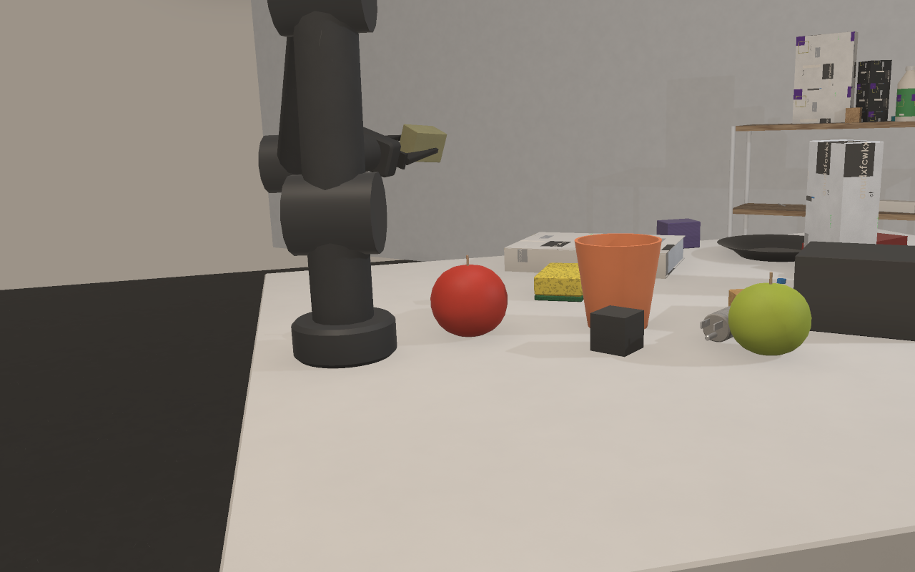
**Range to the block at (681, 229)?**
120.4 centimetres

**i need the depth for the sponge at (558, 283)**
89.7 centimetres

**Give me the range from the camera to the cup at (617, 270).**
74.0 centimetres

**distance from camera to the box at (843, 191)?**
83.5 centimetres

**How far does pixel (341, 25) lie from the point of view of this shot?**
65.8 centimetres

**Which lies at the greater depth: pixel (849, 218) or pixel (810, 8)?**
pixel (810, 8)

**Depth reading at pixel (551, 508)?**
42.8 centimetres

**I'm checking: pixel (811, 225) further than 200 centimetres from the camera? Write 1 for yes and 0 for no.**
0

